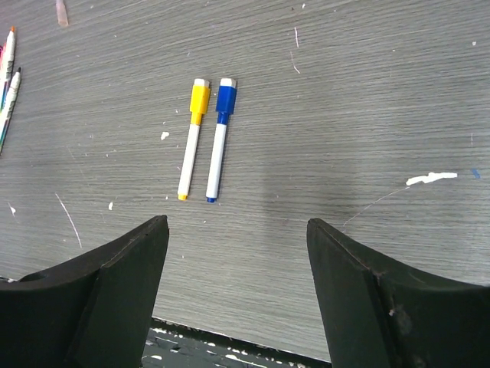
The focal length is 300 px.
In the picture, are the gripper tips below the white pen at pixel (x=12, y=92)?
yes
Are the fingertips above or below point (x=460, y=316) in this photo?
above
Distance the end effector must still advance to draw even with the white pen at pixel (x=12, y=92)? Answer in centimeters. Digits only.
27.1
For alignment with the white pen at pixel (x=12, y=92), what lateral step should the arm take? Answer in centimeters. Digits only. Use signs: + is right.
-30.4
